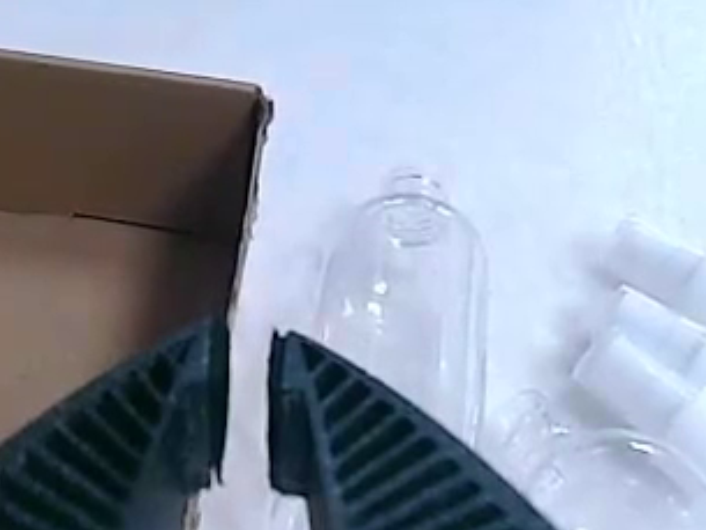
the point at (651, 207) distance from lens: 32.7cm
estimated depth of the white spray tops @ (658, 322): 26.7cm
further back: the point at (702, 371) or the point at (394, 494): the point at (702, 371)
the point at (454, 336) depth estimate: 27.7cm
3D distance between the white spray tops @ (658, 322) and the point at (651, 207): 7.0cm
